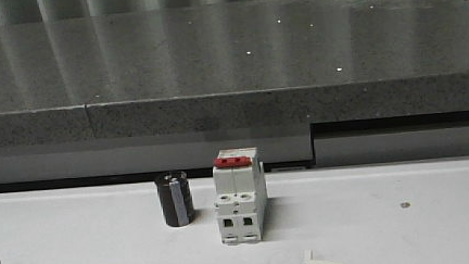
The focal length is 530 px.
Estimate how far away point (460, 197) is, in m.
0.493
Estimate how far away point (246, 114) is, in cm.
54.2
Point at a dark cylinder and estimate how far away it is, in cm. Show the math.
Pixel: (174, 187)
Edges: (169, 173), (183, 225)
Apparent span = √((183 - 169)² + (225 - 173)²) = 54 px
Real span ≈ 5.1 cm
Distance from the camera = focal length · real span / apparent span = 530 · 5.1 / 54 = 50.1 cm
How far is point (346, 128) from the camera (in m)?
0.576
